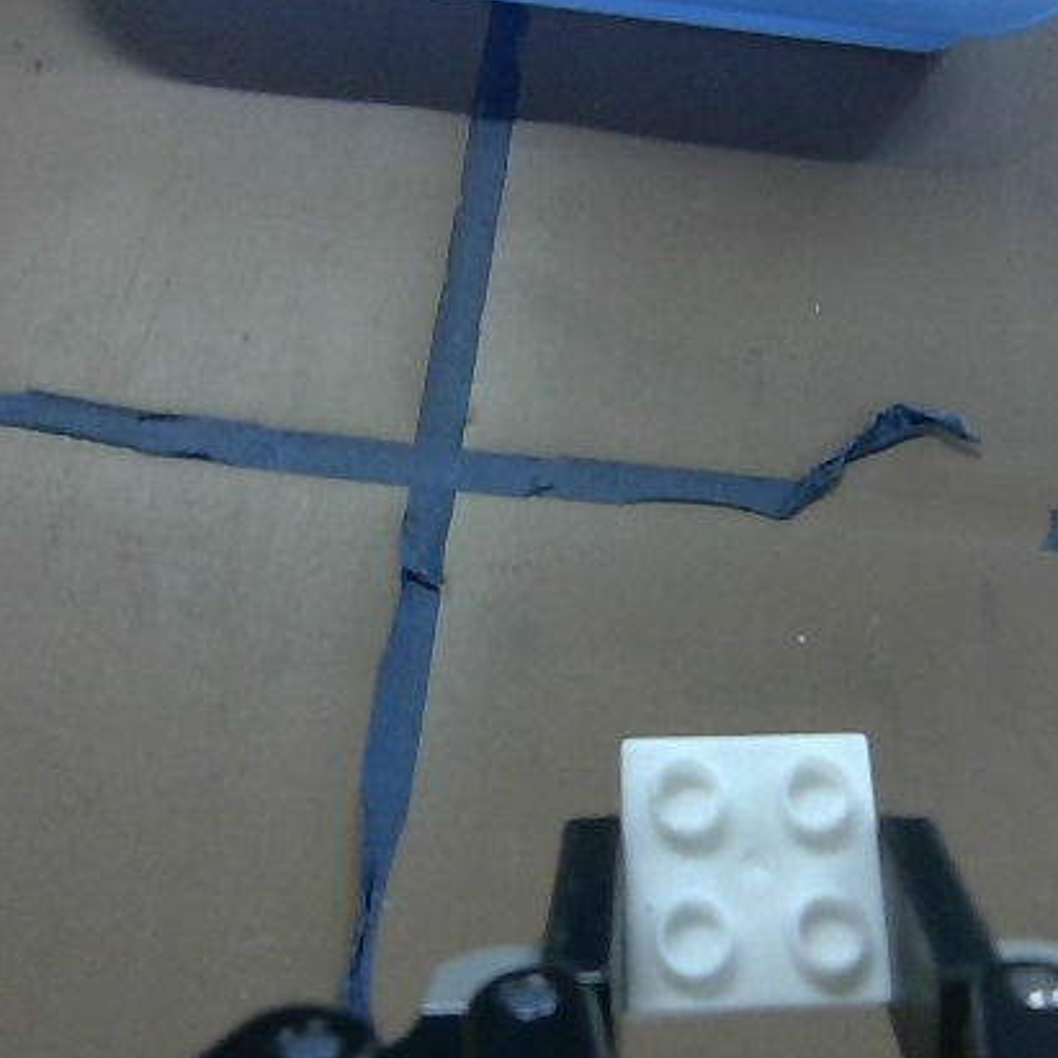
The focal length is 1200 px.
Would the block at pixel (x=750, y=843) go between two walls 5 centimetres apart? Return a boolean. True
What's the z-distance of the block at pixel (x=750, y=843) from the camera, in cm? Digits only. 15.0
